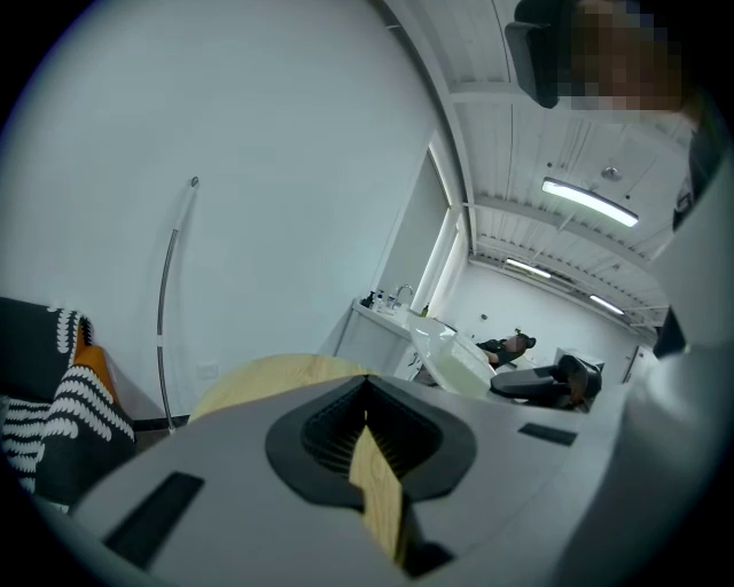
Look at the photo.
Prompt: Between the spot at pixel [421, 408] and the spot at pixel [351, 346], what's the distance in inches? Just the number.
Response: 40.4

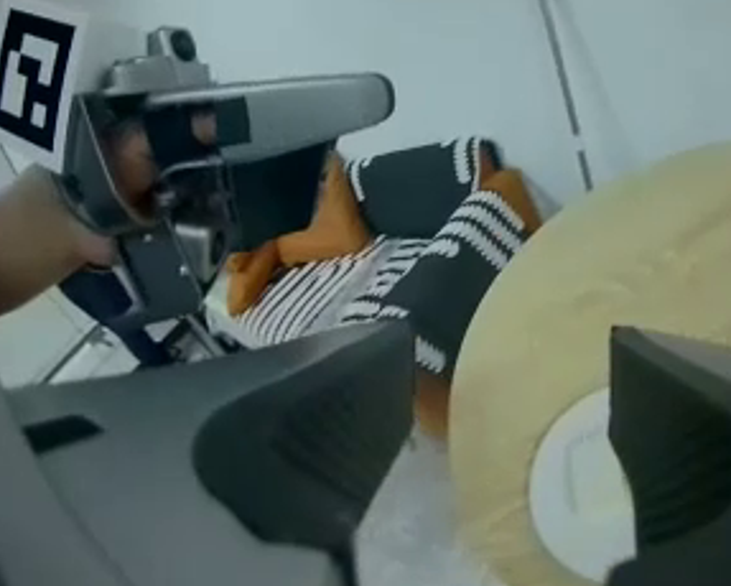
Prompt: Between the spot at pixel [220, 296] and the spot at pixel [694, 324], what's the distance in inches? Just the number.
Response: 63.4

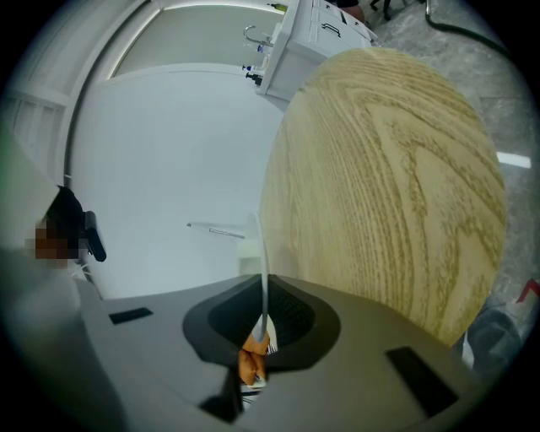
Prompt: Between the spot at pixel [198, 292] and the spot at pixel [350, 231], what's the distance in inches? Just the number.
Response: 4.5

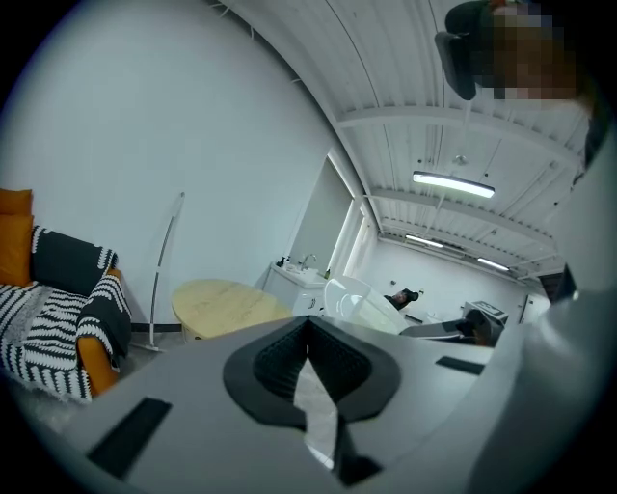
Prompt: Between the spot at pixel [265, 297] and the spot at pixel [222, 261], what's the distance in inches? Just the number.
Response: 16.4

